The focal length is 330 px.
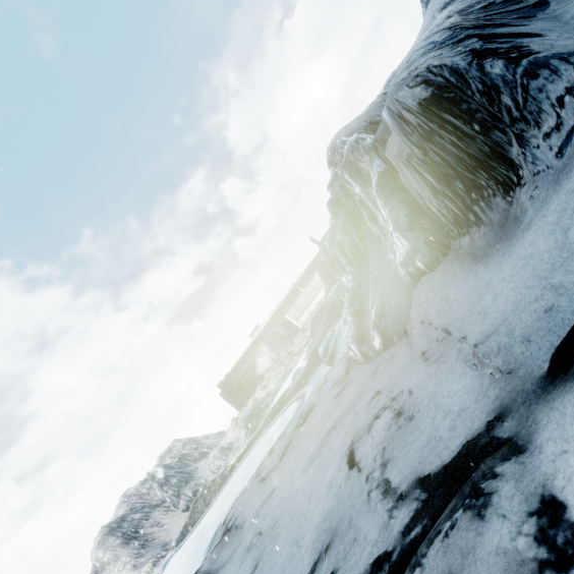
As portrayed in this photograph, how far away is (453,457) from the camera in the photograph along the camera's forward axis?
333 cm

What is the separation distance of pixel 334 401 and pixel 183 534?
17024 mm

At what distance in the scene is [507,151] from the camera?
4.70m

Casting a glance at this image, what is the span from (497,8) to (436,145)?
2006mm

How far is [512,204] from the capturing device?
16.3 ft

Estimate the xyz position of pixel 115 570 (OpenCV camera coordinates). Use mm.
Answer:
(-12300, 20354, 21905)

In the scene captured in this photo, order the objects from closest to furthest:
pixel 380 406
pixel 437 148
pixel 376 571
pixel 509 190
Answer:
1. pixel 376 571
2. pixel 509 190
3. pixel 437 148
4. pixel 380 406

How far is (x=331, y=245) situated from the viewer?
10936 mm

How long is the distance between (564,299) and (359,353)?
6440mm

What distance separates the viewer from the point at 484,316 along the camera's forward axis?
15.2ft

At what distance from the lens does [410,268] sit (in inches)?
286

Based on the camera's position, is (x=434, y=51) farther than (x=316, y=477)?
No

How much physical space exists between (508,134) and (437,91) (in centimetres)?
118

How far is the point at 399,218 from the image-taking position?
22.9 ft

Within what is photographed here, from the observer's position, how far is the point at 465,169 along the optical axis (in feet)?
17.3

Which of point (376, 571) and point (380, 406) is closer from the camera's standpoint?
point (376, 571)

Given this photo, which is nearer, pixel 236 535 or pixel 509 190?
pixel 509 190

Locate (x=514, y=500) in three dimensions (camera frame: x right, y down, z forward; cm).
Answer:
(156, 147, 225)

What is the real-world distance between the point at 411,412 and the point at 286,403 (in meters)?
14.6

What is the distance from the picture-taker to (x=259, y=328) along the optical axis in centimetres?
4874

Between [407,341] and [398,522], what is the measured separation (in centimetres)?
474

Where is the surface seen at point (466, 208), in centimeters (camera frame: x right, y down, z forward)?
(300, -131, 567)

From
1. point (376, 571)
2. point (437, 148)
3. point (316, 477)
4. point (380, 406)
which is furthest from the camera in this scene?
point (316, 477)
